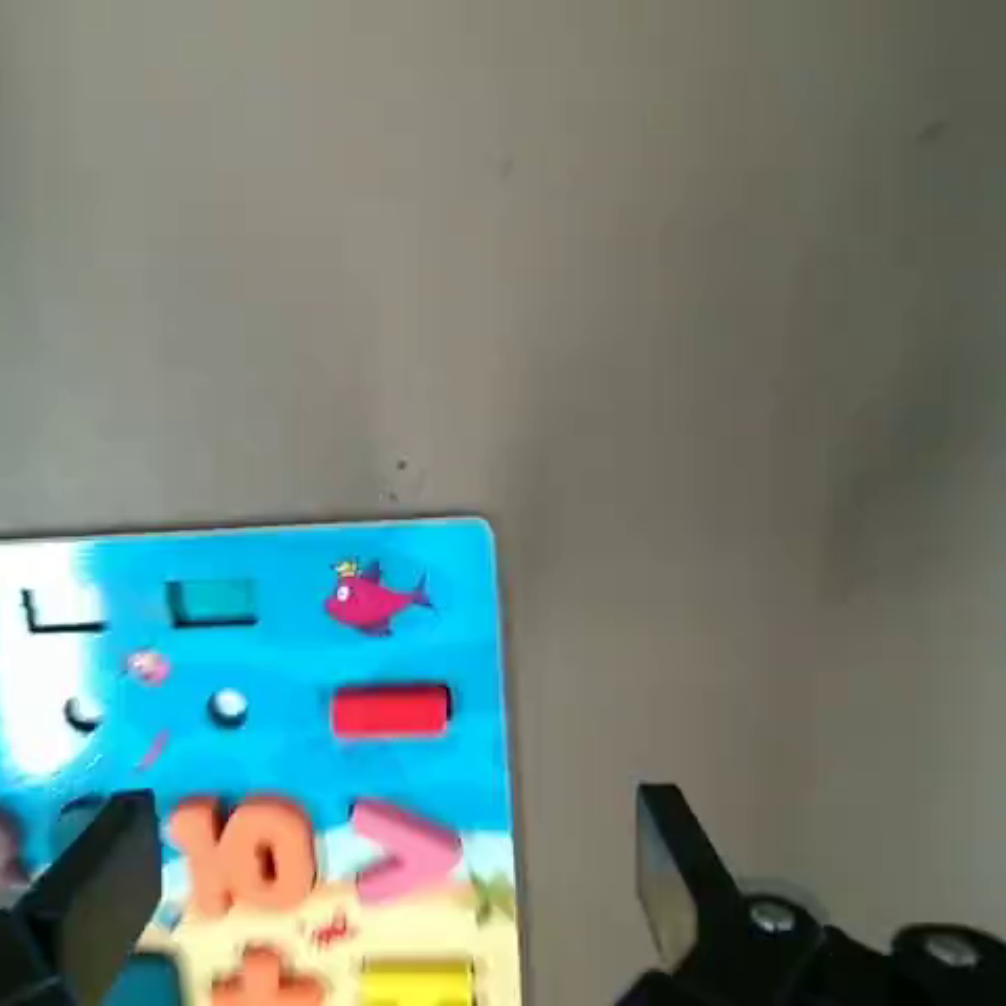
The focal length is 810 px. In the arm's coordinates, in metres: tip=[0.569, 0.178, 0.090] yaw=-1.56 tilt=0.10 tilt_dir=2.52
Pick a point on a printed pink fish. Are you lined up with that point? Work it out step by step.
Printed pink fish: at (359, 602)
Going straight down, the gripper lands at: (435, 648)
Gap right in the image ≈ -0.022 m
Gap up in the image ≈ 0.014 m
Image right, in the arm's axes = (cos(yaw), sin(yaw)) = (cos(-1.56), sin(-1.56)) = (0.011, -1.000)
Image up, in the arm's axes = (-sin(yaw), cos(yaw)) = (1.000, 0.011)
Move = gap right × image right + gap up × image up = -0.022 × (0.011, -1.000) + 0.014 × (1.000, 0.011) = (0.014, 0.022) m
Target = tip + move = (0.569, 0.178) + (0.014, 0.022) = (0.583, 0.200) m
Distance to move = √(0.014² + 0.022²) = 0.026 m
Lined up (within 0.02 m)? 0.026 ≥ 0.02, so no
